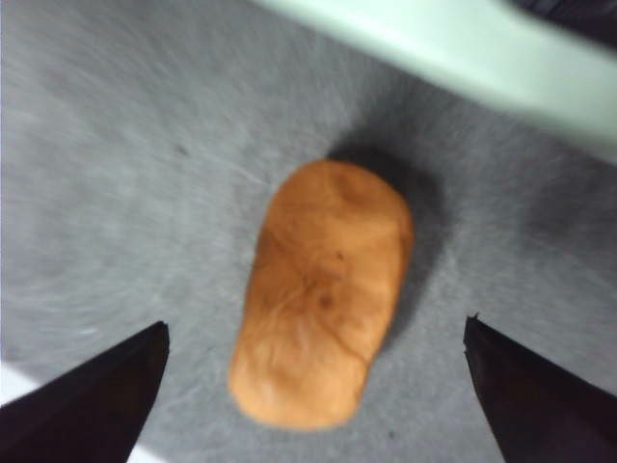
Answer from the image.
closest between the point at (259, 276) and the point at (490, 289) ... the point at (259, 276)
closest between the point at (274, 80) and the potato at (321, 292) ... the potato at (321, 292)
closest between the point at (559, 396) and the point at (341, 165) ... the point at (559, 396)
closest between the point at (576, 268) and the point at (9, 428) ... the point at (9, 428)
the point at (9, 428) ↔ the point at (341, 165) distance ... 10.6 centimetres
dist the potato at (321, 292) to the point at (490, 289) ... 7.3 centimetres
